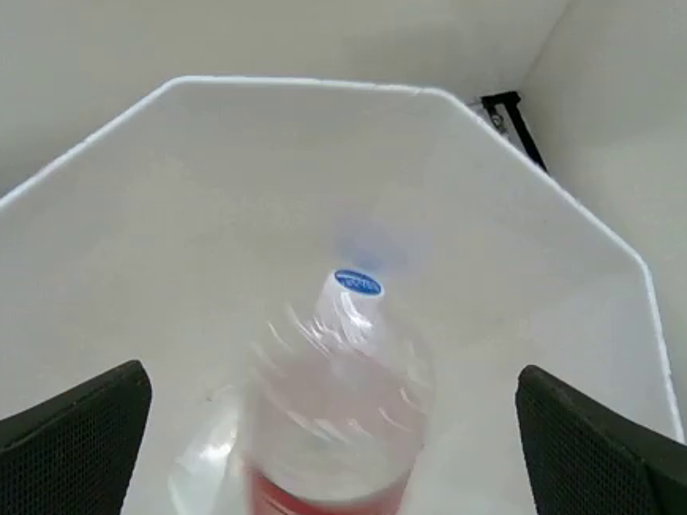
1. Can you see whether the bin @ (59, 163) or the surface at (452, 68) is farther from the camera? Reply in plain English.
The surface at (452, 68) is further away.
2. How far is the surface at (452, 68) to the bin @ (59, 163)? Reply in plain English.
My estimate is 0.400 meters.
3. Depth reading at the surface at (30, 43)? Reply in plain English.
That's 0.355 meters.
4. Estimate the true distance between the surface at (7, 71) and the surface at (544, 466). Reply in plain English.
Around 0.370 meters, point to point.
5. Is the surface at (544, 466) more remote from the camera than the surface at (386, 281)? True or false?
false
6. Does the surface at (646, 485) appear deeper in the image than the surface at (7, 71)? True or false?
false
